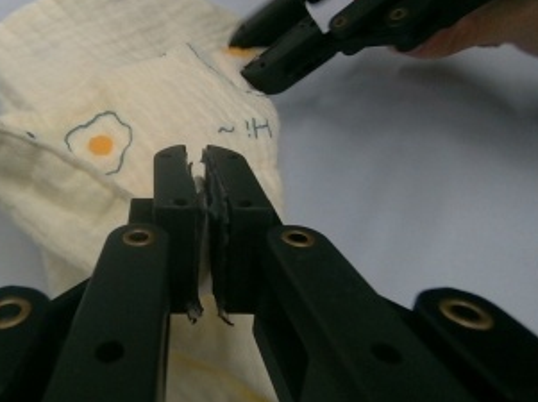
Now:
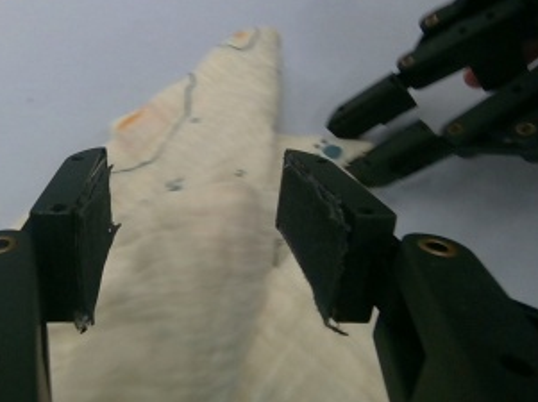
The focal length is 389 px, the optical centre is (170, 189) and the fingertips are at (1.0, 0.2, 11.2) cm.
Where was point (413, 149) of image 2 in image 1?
[304, 47]
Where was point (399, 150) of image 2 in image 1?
[291, 49]
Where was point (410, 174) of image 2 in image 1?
[302, 75]
